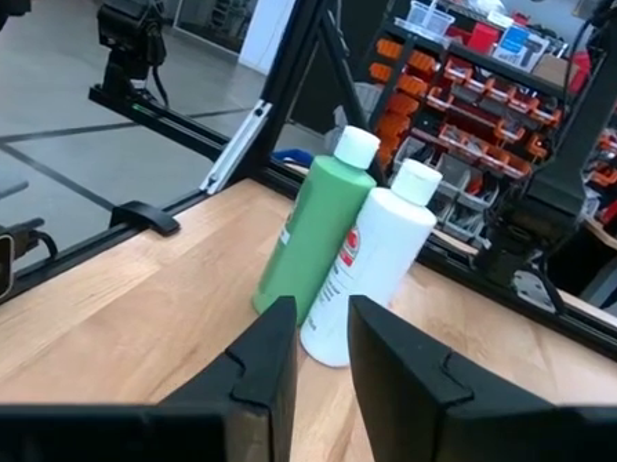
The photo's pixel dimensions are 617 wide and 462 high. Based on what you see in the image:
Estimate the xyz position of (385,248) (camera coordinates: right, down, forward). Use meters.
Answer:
(0.050, 0.012, 0.299)

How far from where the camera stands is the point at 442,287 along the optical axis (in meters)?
0.566

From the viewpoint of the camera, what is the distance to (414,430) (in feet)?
0.220

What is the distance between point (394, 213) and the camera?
0.962ft

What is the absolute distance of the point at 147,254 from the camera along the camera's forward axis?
0.373 meters

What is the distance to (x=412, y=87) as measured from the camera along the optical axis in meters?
2.392

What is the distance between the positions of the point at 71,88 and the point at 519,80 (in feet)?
9.806

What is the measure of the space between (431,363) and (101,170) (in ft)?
8.330

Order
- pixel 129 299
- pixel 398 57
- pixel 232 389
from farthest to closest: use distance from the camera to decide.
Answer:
pixel 398 57
pixel 129 299
pixel 232 389

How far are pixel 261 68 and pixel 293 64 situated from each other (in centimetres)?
459.6

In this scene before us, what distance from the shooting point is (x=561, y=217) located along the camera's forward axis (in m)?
0.539

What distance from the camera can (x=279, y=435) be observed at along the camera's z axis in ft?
0.219

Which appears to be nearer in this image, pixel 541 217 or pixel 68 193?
pixel 541 217

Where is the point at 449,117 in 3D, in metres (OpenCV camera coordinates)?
(0.674, -0.546, 2.207)

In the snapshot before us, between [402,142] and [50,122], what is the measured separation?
2.061 m

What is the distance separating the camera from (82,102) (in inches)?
120.18

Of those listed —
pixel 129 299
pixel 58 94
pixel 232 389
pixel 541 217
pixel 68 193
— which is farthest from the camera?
pixel 58 94

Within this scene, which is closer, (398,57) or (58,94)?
(398,57)

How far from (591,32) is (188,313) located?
0.569 metres

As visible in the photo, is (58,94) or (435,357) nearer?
(435,357)

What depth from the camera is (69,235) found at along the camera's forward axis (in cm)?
172.6

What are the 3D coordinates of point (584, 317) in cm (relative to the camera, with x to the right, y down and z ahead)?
(36.8, 11.7, 61.9)

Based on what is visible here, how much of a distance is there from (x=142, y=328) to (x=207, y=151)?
1.299 feet
